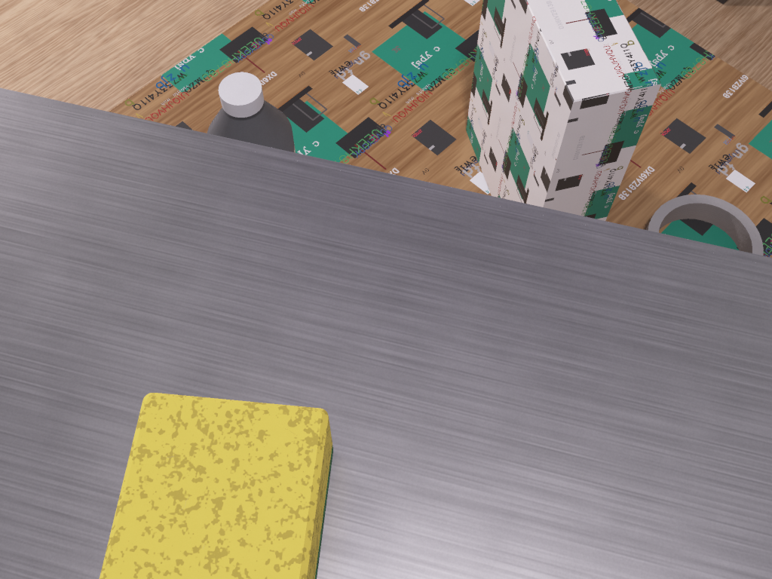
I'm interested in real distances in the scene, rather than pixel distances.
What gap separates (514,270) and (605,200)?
0.329 meters

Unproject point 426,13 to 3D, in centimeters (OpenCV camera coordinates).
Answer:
(4.0, -27.4, 88.0)

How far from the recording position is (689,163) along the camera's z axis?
2.601 feet

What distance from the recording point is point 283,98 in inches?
32.54

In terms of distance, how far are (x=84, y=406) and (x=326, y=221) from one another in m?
0.119

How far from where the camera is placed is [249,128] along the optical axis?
62.8 centimetres

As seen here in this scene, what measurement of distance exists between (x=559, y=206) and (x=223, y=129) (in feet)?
0.817

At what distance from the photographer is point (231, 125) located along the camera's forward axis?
628mm

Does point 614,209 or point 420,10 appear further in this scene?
point 420,10

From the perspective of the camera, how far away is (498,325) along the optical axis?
34.4 cm

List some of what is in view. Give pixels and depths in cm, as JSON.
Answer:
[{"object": "box", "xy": [558, 102], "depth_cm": 56.8}]

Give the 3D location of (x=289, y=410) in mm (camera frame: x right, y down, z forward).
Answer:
(-31, 39, 288)

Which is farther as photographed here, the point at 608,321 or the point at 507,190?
the point at 507,190

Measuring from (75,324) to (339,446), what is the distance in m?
0.115

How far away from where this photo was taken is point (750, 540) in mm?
305

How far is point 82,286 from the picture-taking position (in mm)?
352

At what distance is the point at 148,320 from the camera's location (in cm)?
34.4

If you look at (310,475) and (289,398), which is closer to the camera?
(310,475)
